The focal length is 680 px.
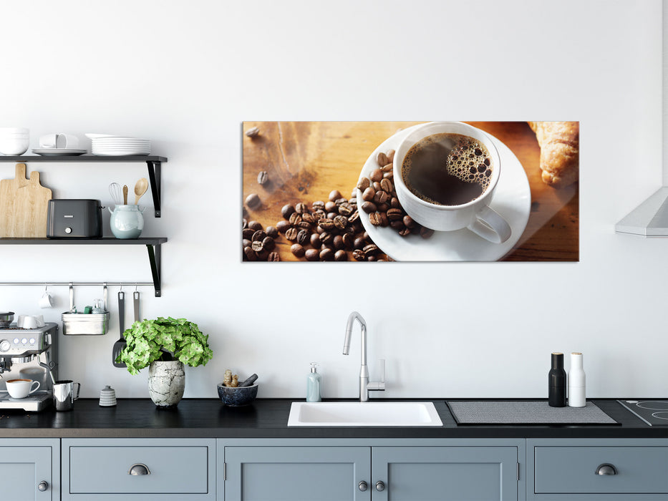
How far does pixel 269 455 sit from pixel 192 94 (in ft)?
4.86

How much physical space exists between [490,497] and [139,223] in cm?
168

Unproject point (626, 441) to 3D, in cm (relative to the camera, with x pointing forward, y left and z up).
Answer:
(239, -103, -67)

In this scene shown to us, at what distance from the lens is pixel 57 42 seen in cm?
282

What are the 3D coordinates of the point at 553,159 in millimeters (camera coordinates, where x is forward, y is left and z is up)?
(2814, -906, 376)

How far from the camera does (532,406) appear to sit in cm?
271

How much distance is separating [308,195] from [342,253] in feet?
0.92

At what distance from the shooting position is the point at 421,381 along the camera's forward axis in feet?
9.42

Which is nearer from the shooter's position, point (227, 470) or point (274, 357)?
point (227, 470)

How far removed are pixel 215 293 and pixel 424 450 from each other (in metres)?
1.08

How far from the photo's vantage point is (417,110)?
282 centimetres

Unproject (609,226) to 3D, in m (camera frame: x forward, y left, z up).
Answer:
(2.85, -1.15, 0.10)

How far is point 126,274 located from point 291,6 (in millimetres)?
1311

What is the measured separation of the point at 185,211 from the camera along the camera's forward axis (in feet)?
9.37

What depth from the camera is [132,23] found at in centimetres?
281

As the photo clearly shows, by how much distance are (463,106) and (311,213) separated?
0.77 m

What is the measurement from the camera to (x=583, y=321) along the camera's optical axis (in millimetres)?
2859

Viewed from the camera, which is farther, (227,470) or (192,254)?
(192,254)

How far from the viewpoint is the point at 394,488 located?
2.41 meters

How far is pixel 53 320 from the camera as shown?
2.88 metres
